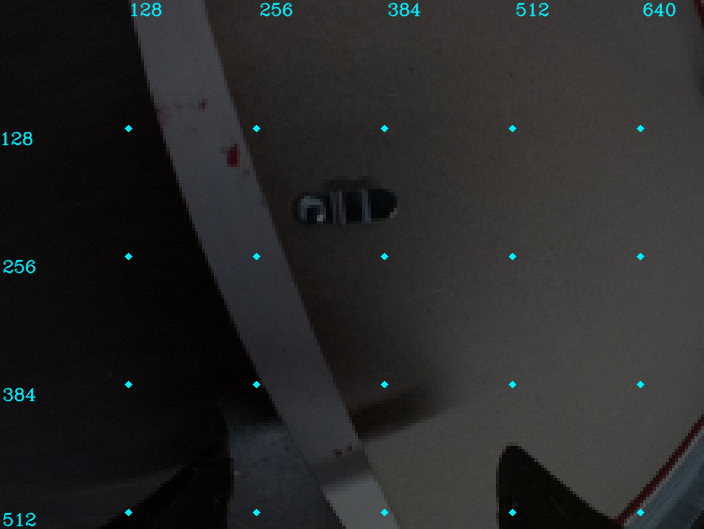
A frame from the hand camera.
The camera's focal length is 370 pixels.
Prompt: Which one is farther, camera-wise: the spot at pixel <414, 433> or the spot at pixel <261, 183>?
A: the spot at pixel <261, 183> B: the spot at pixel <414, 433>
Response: B

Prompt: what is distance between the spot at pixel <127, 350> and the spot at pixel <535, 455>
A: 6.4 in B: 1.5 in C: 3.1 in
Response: A

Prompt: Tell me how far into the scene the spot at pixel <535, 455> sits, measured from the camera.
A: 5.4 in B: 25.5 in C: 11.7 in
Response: A

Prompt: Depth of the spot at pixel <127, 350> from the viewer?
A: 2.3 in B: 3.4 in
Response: B

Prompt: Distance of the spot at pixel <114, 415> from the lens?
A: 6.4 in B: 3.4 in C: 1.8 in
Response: B

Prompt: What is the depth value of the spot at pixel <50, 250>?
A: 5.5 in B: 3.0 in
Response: B

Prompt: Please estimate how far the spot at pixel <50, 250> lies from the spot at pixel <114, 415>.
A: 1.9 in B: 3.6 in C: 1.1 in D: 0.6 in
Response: A

